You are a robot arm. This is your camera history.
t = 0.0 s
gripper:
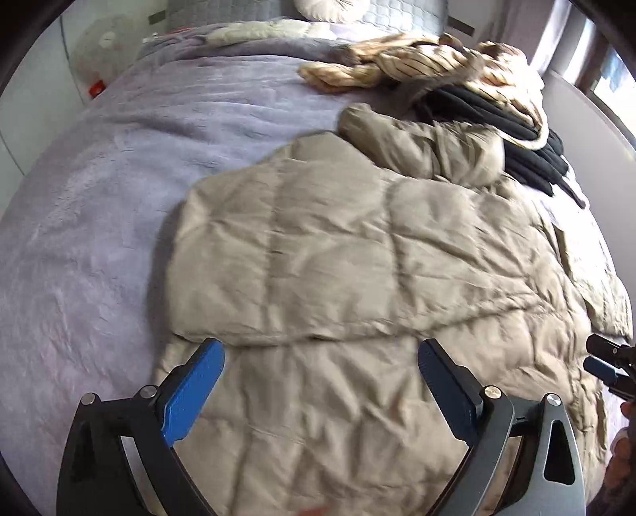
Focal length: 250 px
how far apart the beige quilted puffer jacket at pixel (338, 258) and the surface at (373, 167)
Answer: About 114 millimeters
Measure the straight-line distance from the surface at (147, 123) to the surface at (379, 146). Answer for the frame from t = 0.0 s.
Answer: About 393 millimeters
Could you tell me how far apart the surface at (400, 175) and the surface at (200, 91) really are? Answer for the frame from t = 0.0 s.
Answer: About 428 millimeters
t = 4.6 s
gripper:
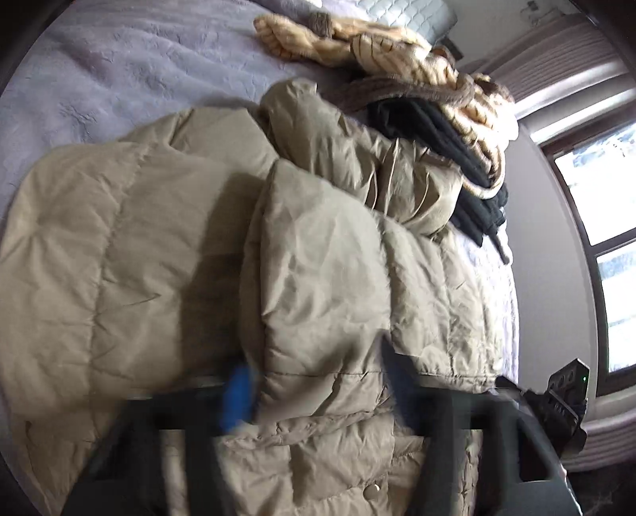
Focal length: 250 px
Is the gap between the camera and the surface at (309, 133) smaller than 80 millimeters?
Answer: No
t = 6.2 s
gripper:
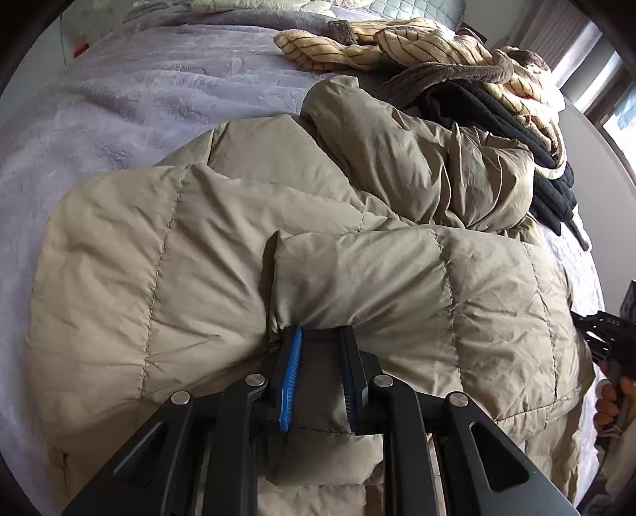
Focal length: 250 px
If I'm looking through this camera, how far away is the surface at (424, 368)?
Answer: About 98 millimeters
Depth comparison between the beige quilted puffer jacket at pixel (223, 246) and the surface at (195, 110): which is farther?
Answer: The surface at (195, 110)
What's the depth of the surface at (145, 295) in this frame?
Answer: About 88 millimeters
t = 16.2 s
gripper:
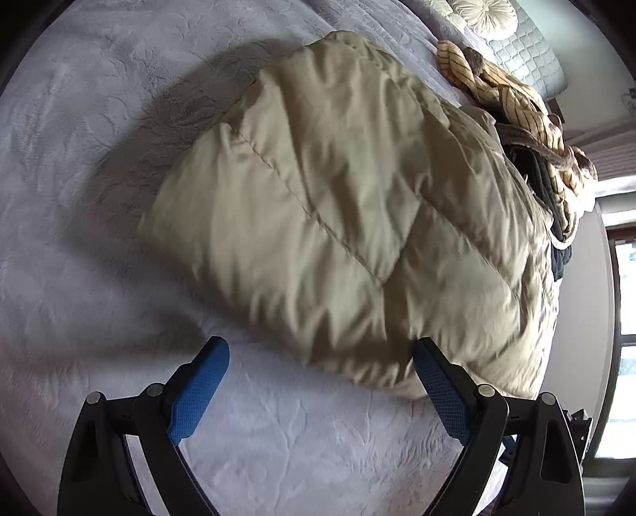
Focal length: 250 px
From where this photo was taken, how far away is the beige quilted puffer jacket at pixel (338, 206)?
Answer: About 110 millimeters
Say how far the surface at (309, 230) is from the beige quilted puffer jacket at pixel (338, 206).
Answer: About 19 millimeters
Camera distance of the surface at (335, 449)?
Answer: About 151 millimeters
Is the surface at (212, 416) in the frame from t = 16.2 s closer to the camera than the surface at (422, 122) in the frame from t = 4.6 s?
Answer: Yes
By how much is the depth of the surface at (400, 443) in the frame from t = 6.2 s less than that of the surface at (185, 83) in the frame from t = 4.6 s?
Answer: 127 millimeters
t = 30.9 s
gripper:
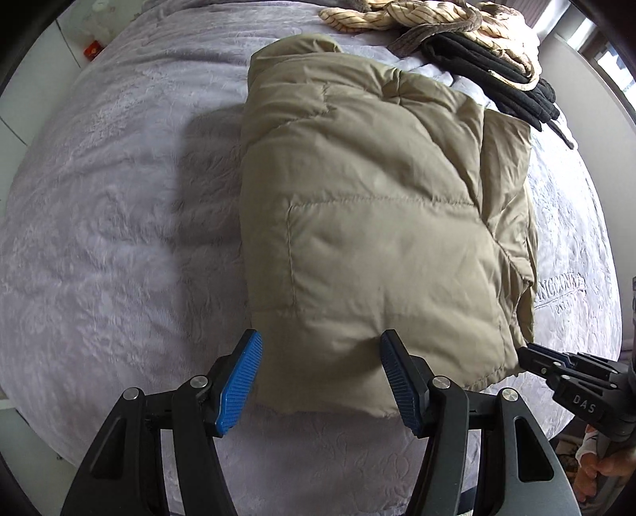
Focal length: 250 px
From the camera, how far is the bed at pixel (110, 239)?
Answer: About 236 millimeters
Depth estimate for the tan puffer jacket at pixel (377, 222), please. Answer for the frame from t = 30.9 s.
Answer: About 117 millimeters
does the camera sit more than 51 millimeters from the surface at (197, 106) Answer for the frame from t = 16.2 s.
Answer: Yes
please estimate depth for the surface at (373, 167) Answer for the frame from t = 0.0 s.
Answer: About 232 millimeters
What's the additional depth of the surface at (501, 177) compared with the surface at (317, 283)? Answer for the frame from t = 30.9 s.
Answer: About 21 millimeters
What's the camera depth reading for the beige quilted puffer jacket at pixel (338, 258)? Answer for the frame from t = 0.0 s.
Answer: About 187 millimeters
